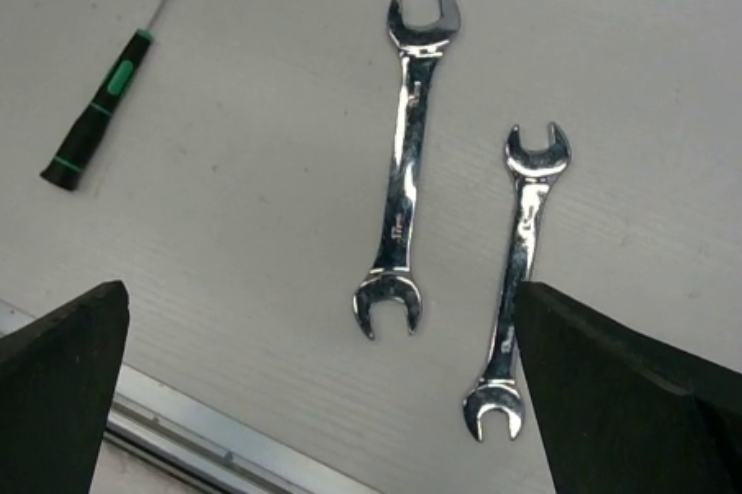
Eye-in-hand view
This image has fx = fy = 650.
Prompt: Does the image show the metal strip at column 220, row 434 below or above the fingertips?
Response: Below.

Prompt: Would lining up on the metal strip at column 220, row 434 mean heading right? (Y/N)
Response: N.

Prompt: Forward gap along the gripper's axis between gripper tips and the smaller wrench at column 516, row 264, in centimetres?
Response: About 10.4 centimetres.

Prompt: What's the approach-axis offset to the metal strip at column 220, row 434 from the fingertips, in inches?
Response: About 1.9 inches.

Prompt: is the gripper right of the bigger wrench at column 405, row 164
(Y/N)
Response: N.

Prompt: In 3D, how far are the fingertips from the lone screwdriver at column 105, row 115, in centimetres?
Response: About 24.6 centimetres.

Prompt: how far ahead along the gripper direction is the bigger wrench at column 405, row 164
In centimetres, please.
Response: About 15.2 centimetres.

